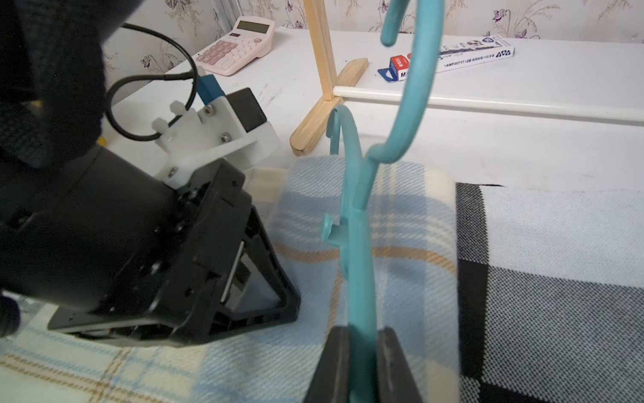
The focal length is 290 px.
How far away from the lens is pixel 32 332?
23.4cm

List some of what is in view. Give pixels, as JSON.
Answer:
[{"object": "teal plastic hanger", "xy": [359, 279]}]

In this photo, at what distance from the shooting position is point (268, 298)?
19.6 cm

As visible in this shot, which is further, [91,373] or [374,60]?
[374,60]

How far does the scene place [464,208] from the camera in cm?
23.9

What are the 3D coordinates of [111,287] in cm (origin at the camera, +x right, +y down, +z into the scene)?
(-7.9, 3.0, 12.1)

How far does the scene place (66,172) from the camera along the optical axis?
10.9cm

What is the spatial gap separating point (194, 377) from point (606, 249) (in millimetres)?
288

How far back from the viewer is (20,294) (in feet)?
0.369

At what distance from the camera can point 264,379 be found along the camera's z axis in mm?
180

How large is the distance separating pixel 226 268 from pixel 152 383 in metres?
0.120

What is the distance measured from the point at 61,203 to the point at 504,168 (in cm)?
31.5

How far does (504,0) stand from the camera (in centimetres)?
42.6

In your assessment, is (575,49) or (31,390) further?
(575,49)

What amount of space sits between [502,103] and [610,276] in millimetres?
209

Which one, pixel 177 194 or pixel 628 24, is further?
pixel 628 24

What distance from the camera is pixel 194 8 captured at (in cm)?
67.0

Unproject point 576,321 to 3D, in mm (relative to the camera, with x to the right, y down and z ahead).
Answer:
(161, 71, 168)
